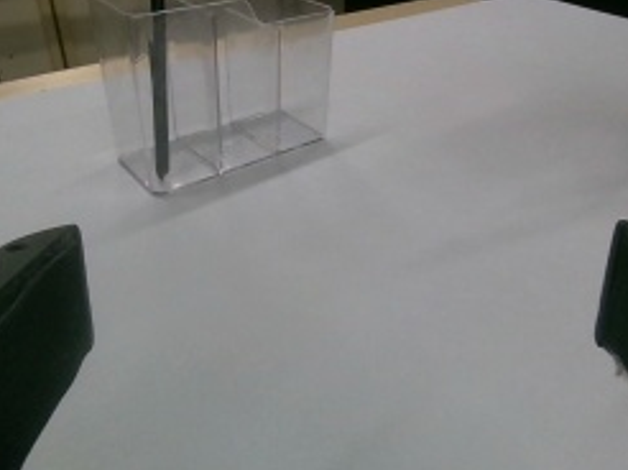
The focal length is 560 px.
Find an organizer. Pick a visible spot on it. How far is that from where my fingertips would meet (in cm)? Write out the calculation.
Where the fingertips would meet: at (336, 245), depth ≈ 11.4 cm
Organizer: at (246, 37), depth ≈ 29.3 cm
Ahead = object depth − fingertip depth = 29.3 − 11.4 = 17.9 cm
Right of the fingertips ≈ -3.3 cm
Down from the fingertips ≈ -9.9 cm
Straight-line distance = √(ahead² + right² + down²) = √(17.9² + (-3.3)² + (-9.9)²) = 20.7 cm
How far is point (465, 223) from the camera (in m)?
0.30
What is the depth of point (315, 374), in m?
0.21
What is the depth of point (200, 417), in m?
0.20
